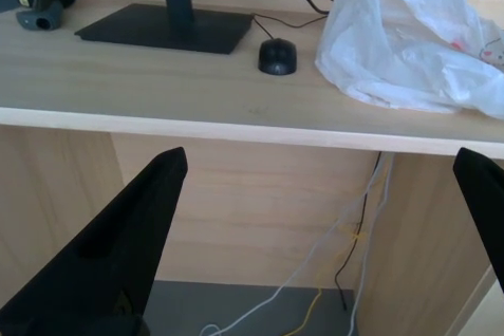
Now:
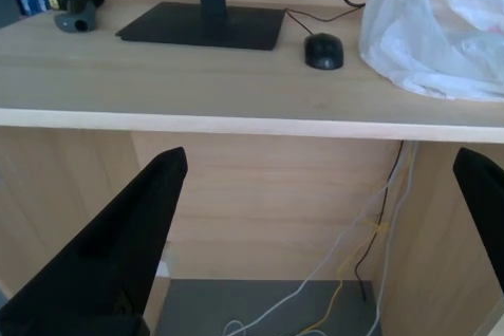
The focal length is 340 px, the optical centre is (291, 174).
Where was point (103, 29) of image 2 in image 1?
[67, 27]
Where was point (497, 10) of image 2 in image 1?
[460, 21]
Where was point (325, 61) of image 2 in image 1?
[276, 66]
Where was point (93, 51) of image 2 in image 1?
[50, 49]
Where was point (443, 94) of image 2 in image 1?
[387, 103]
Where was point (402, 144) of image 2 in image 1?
[379, 153]
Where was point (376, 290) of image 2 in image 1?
[355, 299]
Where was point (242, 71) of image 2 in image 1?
[191, 74]
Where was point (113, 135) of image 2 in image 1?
[88, 134]
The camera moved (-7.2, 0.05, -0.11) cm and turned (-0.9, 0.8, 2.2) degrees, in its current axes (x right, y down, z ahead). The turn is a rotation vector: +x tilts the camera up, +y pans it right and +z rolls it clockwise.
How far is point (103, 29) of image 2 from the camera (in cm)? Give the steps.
Same point in image 1: (67, 27)
Lens distortion: small
Without the rotation = (67, 27) rotated by (0.9, -0.8, -2.2) degrees = (53, 28)
Disparity in x = 53 − 103 = -50 px
Pixels from centre = 53 − 291 = -238 px
Depth = (focal length × move right − pixels from centre × move ahead) / disparity = (340 × (-7.2) − (-238) × (-0.11)) / (-50) = (-2448 − 26.18) / (-50) = -2474.18 / (-50) = 49.5 cm
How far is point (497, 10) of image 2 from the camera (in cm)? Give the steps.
Same point in image 1: (460, 21)
Lens distortion: too large to triangulate
Depth ≈ 49.6 cm
